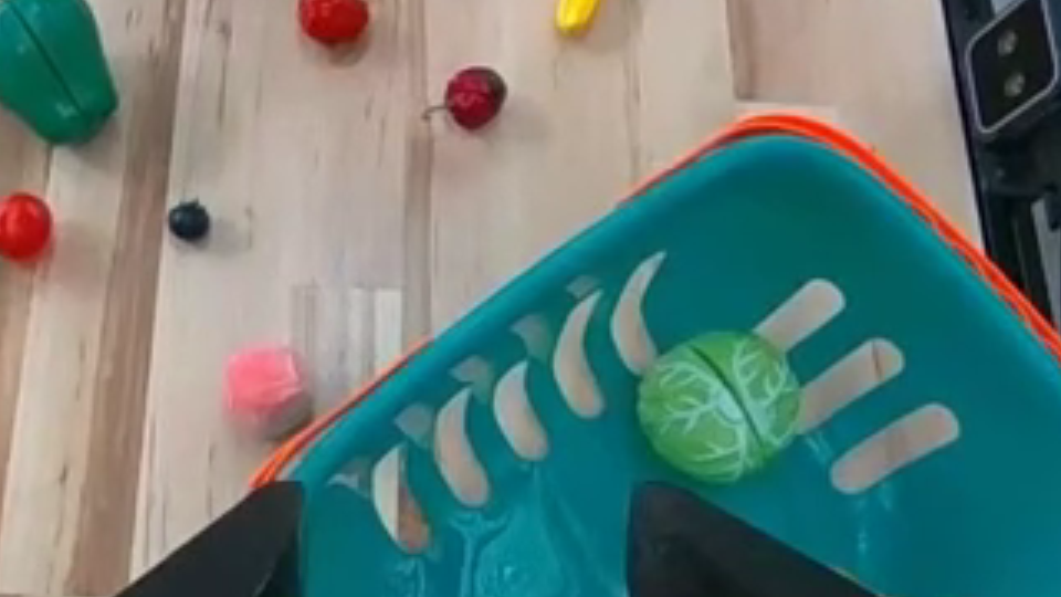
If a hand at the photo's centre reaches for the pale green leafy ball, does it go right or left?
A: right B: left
A
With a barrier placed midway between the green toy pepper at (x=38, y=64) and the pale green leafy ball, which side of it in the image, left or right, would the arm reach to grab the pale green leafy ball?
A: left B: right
B
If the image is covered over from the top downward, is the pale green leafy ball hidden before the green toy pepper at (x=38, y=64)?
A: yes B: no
B
